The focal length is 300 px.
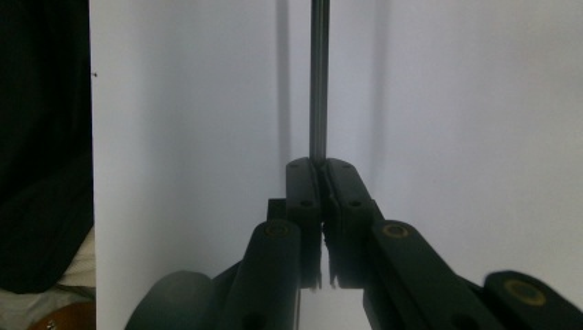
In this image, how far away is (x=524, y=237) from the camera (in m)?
0.156

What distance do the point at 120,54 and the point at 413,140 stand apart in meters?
0.155

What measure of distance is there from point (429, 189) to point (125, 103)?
16.3 cm

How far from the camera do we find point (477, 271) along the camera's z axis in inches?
6.26

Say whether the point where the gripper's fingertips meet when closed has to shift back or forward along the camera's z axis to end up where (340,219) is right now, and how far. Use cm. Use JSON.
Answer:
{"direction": "back", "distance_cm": 3.7}

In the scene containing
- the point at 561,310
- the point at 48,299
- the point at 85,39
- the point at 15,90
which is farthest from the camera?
the point at 48,299

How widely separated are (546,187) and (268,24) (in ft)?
0.539

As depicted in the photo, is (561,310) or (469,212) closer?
(561,310)

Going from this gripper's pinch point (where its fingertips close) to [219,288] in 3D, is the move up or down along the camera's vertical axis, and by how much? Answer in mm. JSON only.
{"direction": "down", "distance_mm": 17}

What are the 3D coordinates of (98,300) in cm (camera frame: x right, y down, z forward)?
(-10.8, 7.6, 16.6)

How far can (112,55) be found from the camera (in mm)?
150

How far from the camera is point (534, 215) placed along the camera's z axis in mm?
155

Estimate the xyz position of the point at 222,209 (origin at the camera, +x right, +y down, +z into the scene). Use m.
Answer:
(-0.037, 0.024, 0.158)

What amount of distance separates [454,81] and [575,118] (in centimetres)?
6.3

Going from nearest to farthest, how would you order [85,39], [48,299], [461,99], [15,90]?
[461,99]
[15,90]
[85,39]
[48,299]

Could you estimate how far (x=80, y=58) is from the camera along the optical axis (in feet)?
0.704

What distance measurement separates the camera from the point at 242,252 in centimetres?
16.1

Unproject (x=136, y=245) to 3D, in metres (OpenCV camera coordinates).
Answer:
(-0.084, 0.044, 0.162)

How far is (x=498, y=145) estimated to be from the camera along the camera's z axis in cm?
15.1

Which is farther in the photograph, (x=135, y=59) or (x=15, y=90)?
(x=15, y=90)

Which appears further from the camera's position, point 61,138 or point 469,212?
point 61,138

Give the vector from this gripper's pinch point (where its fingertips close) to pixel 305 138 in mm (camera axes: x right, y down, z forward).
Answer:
(-1, -20, 41)

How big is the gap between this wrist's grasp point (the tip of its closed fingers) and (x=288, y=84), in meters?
0.061

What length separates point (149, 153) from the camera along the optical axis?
156 millimetres

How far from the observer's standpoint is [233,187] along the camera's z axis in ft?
0.515

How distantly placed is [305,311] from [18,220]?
0.690 feet

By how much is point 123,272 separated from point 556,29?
25.4cm
